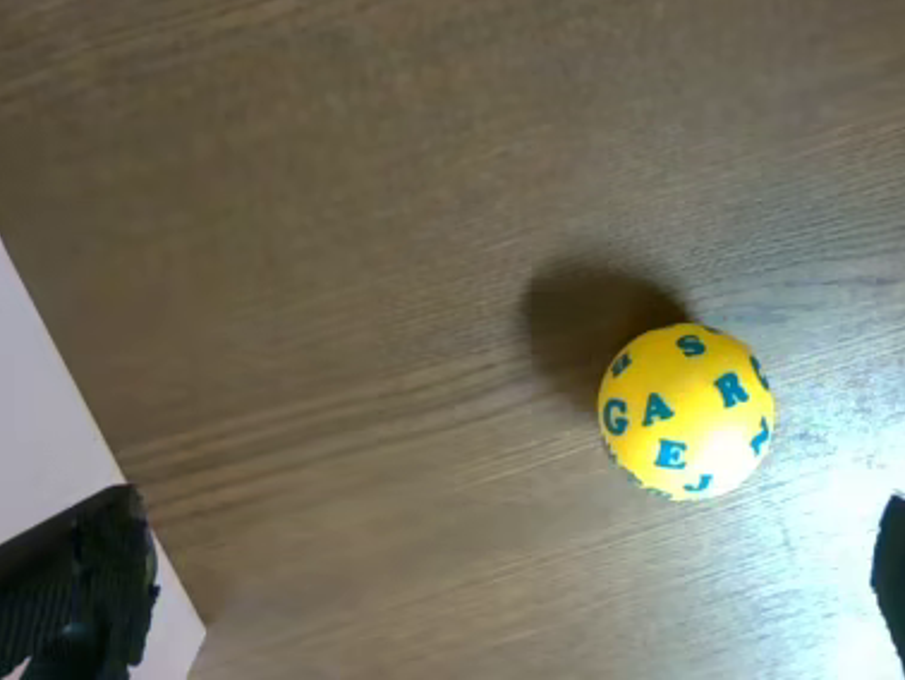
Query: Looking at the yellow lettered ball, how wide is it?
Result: 2.4 in.
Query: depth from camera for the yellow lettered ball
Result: 10.4 in.
